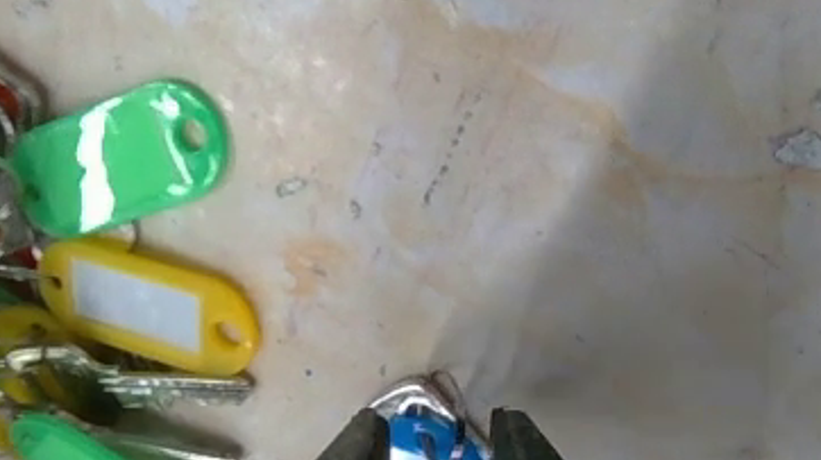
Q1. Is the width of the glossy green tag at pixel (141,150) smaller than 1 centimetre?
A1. No.

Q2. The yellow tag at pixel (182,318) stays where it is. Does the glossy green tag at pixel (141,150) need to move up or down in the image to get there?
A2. Down.

